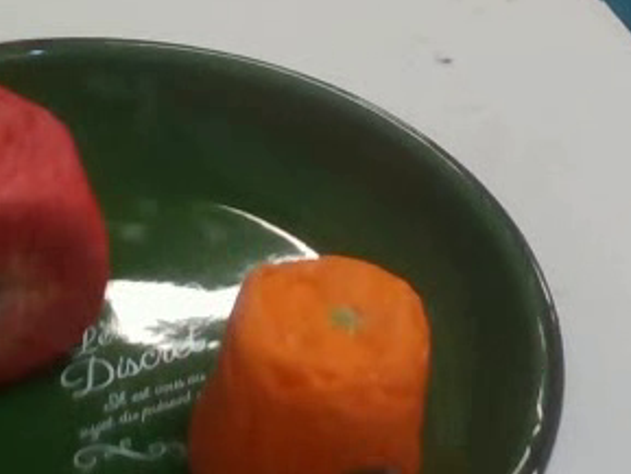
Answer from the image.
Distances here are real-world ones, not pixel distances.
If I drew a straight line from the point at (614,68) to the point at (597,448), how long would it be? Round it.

20cm.

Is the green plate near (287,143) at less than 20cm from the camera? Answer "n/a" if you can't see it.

Nope.

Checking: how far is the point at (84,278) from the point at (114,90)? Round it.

9cm.

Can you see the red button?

Nope.

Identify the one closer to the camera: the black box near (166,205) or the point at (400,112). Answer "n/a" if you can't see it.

n/a

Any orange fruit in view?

Yep.

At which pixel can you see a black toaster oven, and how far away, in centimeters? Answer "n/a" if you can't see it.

n/a

